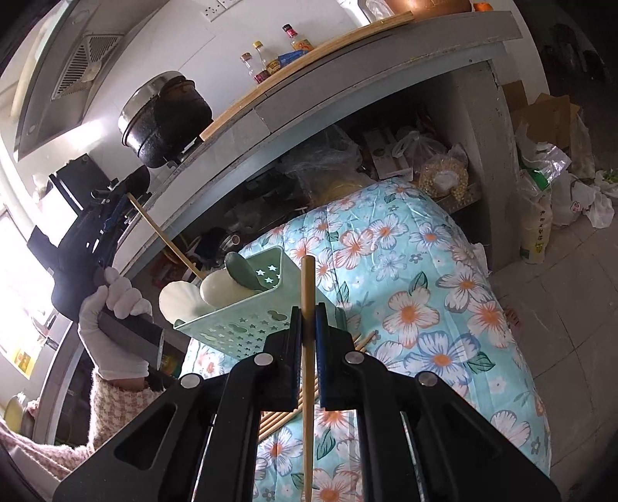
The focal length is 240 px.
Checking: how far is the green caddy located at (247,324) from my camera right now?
25.3 cm
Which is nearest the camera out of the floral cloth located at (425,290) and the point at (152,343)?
The point at (152,343)
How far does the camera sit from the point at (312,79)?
30.4 cm
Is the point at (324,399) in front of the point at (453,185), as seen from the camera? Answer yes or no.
Yes
